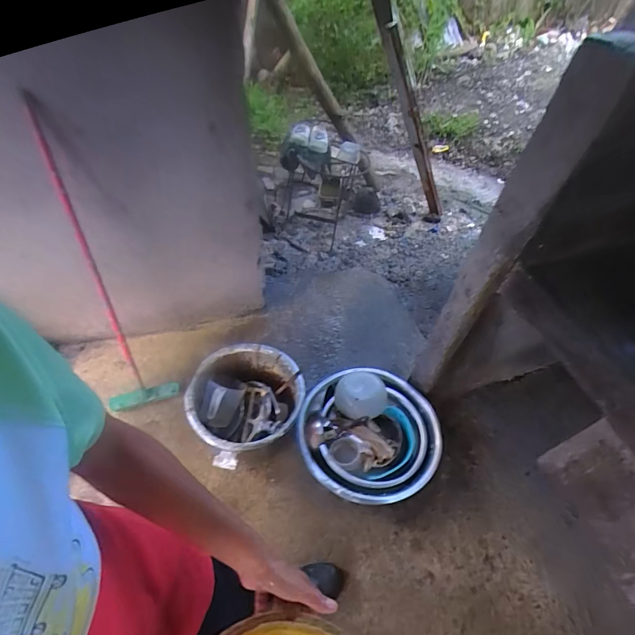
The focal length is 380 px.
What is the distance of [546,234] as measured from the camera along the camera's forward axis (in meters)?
0.784

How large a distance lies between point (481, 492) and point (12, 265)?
1.699 meters

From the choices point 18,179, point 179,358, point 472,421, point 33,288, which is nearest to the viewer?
point 18,179

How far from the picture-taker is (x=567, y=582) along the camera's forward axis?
1065mm

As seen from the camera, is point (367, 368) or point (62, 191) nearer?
point (62, 191)

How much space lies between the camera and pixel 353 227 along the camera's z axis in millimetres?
2315

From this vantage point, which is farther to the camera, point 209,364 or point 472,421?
point 472,421

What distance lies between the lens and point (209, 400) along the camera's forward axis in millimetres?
1151

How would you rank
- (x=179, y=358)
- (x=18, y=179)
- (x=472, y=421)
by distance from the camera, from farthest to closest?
(x=179, y=358) > (x=472, y=421) > (x=18, y=179)

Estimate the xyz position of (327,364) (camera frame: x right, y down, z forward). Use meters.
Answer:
(0.041, 0.199, 1.599)

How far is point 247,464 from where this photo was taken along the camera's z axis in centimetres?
126.9

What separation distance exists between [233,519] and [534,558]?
1.100m

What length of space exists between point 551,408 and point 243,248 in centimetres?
129.3

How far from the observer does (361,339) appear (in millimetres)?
1645

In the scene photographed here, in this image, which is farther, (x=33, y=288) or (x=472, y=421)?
(x=472, y=421)

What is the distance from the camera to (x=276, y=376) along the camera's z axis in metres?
1.294

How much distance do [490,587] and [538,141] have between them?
1.162 m

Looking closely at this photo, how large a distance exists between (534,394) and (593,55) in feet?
3.581

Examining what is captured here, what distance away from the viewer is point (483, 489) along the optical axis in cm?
125.3

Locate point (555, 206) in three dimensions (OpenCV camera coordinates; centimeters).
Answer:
(46.6, -21.6, 73.5)

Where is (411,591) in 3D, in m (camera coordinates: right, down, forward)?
(0.266, 0.778, 1.066)

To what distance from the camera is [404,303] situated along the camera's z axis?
182.1cm

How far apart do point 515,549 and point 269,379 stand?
91.4 cm
